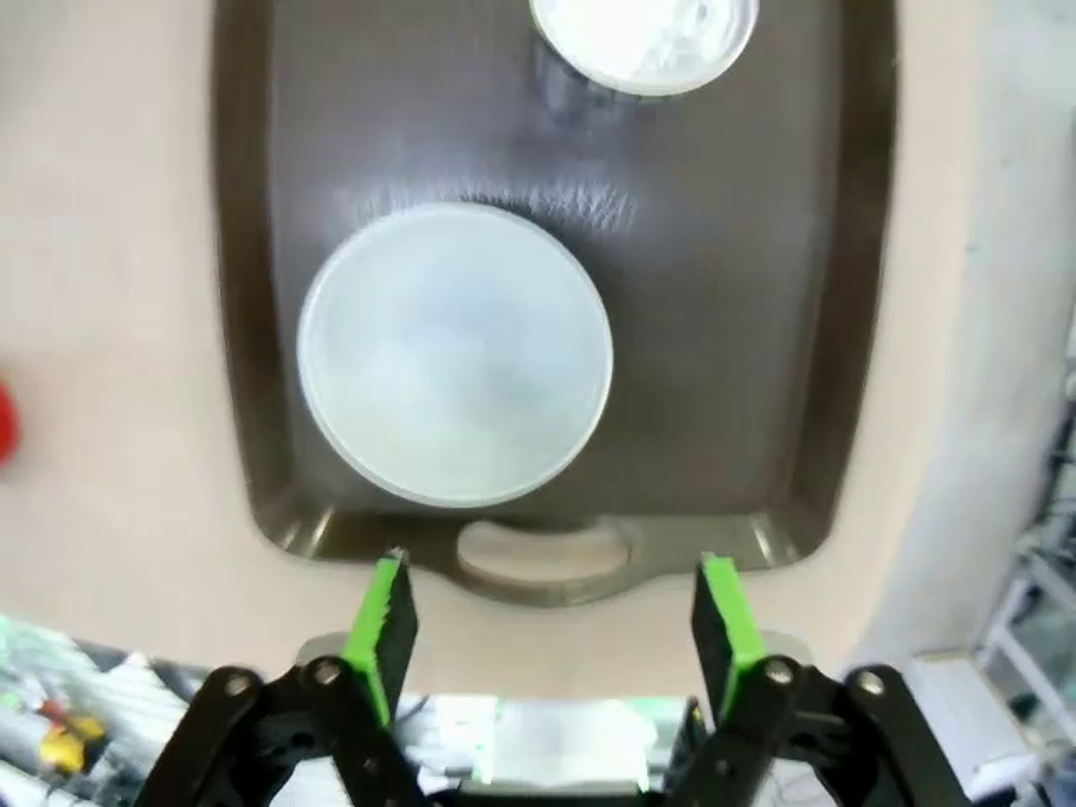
Does the white bowl at 643,34 or the pale grey-blue bowl at 454,355 sit farther from the camera? The pale grey-blue bowl.
Does the pale grey-blue bowl at 454,355 have a width larger than 20 cm? Answer yes or no. No.
Measure the pale grey-blue bowl at 454,355 to the white bowl at 643,34, straight line. I need it in cm. 16.1 cm.
